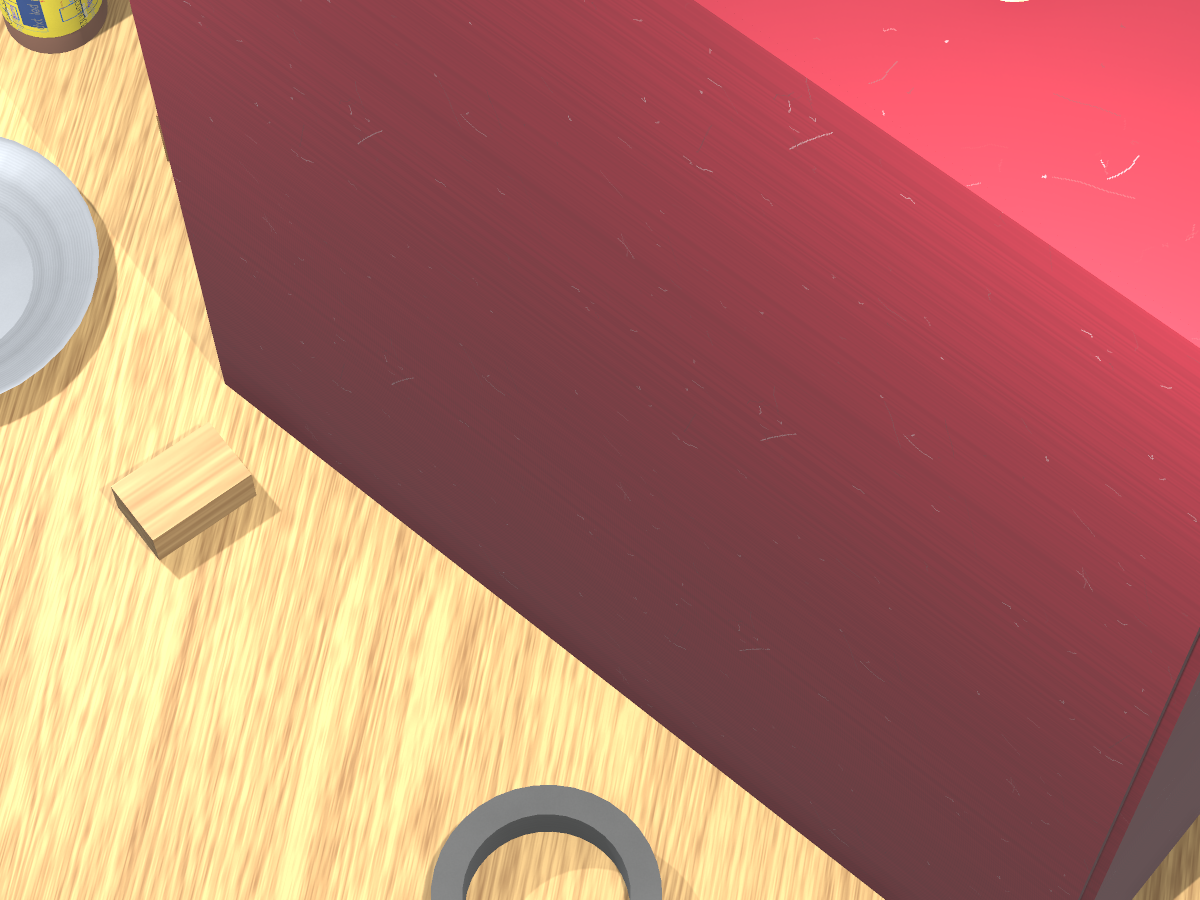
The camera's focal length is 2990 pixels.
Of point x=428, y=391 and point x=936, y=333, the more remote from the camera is point x=428, y=391.
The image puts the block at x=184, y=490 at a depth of 1.44 m.
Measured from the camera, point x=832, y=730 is 1.26 m away.
